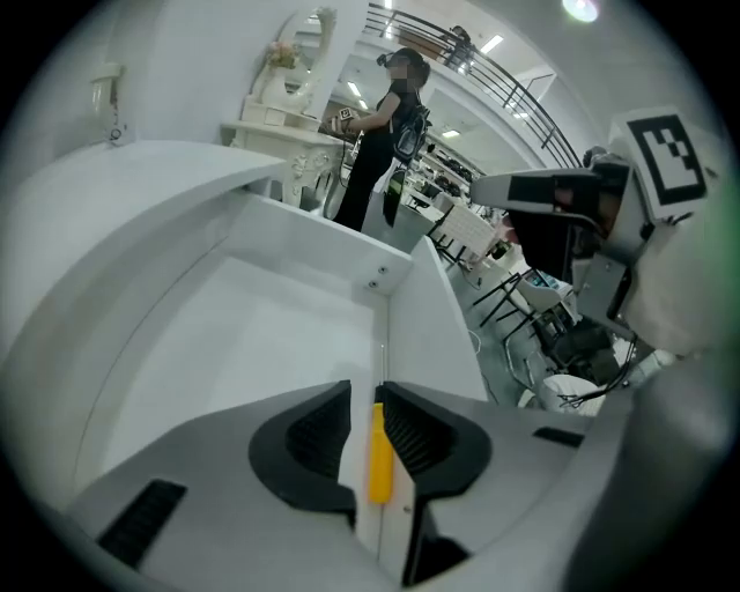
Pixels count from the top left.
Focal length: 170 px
Q1. How much extra distance from the camera does point <414, 172> have compared with point <356, 434>, in metres?
A1. 3.09 m

Q2. Give the depth of point <234, 364> relative to the camera. Measure in metres.
A2. 0.14 m

Q3. When you look at this photo, can you tell me which of the two, point <457, 231> or the open white drawer near <278, 335>, is positioned farther away from the camera that took it?
A3. point <457, 231>

Q4. What's nearer the camera in this picture, point <385, 234> or point <229, 294>?
A4. point <229, 294>

Q5. Estimate how far from the lens point <260, 276> is. Measure in metres.
A5. 0.21 m

Q6. Please determine how far apart the open white drawer near <278, 335> and point <260, 276> are. Measure in metres.
A6. 0.09 m

